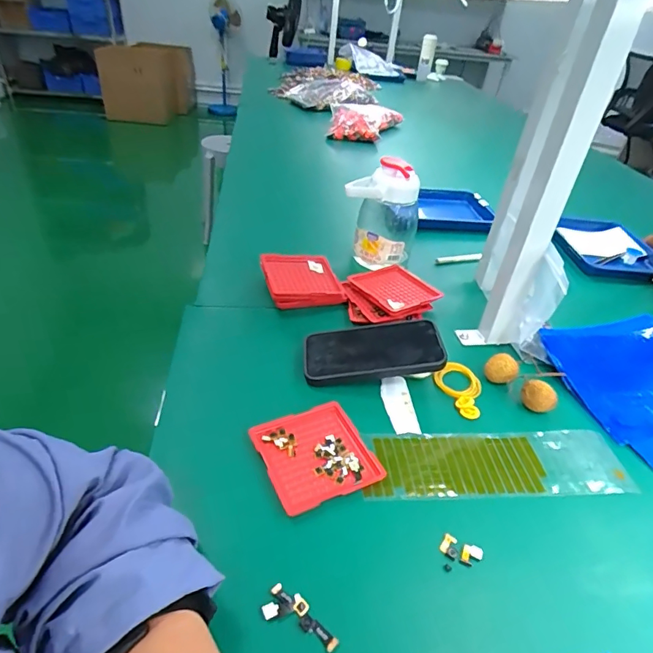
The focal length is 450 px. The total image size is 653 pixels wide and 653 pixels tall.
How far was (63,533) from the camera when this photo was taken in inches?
10.88

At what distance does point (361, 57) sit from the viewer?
84.07 inches

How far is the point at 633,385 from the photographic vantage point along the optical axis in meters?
0.55

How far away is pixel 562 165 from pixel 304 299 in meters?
0.33

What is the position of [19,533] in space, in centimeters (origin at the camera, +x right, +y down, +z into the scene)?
(-16.1, 10.9, 23.6)

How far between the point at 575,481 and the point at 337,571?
25.3 cm

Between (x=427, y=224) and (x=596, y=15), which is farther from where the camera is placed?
(x=427, y=224)

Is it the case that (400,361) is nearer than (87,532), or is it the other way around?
(87,532)

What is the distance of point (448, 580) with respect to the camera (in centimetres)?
35.3

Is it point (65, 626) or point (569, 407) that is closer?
point (65, 626)

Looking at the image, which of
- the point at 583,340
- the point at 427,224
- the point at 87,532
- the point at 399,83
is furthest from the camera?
the point at 399,83

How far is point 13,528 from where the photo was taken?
231 millimetres

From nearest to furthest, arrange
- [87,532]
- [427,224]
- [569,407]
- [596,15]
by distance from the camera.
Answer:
[87,532], [596,15], [569,407], [427,224]

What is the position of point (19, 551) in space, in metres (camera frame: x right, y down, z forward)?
(-0.160, 0.117, 0.233)

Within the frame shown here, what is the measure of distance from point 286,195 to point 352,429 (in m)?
1.20

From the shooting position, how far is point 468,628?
32.6 centimetres

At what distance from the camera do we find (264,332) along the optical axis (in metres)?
0.55

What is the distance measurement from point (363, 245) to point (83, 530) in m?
0.54

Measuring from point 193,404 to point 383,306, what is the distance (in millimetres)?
266

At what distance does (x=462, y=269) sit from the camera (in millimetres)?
739

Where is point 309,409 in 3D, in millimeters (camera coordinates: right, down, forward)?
(-18, 87, 470)

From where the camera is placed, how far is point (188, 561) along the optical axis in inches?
11.45

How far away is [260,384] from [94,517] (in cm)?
22.9
